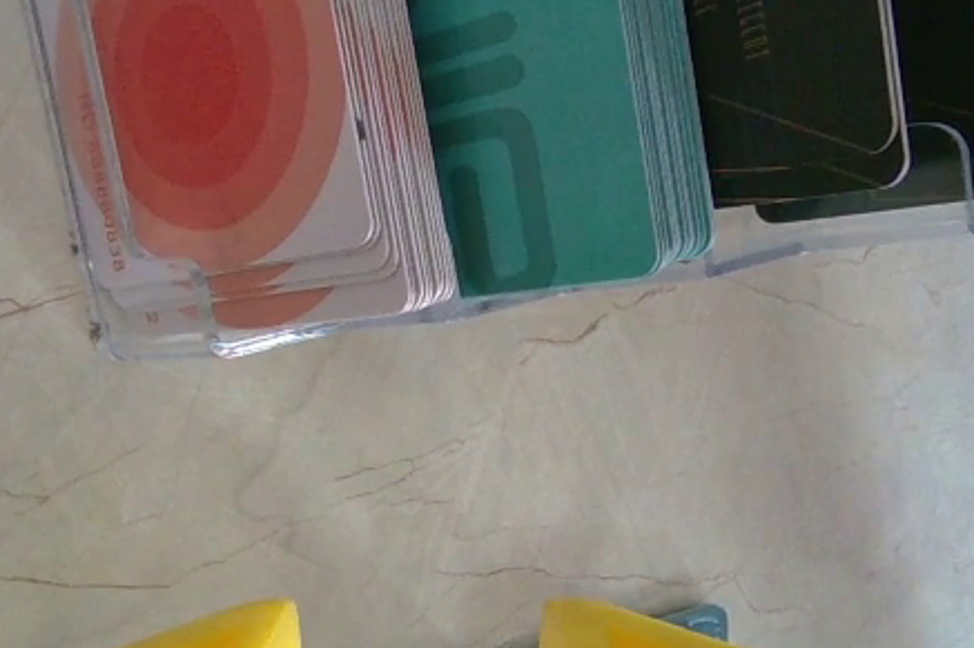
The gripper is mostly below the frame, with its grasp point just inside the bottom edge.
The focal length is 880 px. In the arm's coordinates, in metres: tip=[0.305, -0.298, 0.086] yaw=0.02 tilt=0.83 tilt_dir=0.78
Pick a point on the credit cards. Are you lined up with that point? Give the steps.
Credit cards: at (538, 25)
Going straight down, the gripper lands at: (166, 552)
Gap right in the picture ≈ 0.016 m
Gap up in the picture ≈ 0.071 m
Picture right, in the arm's axes = (cos(yaw), sin(yaw)) = (cos(0.02), sin(0.02)) = (1.000, 0.020)
Picture up, in the arm's axes = (-sin(yaw), cos(yaw)) = (-0.020, 1.000)
Move = gap right * picture right + gap up * picture up = 0.016 * (1.000, 0.020) + 0.071 * (-0.020, 1.000) = (0.015, 0.071) m
New position = tip + move = (0.305, -0.298) + (0.015, 0.071) = (0.320, -0.227) m
Length of the move = sqrt(0.015^2 + 0.071^2) = 0.073 m
Lined up (within 0.02 m)? 0.073 >= 0.02, so no
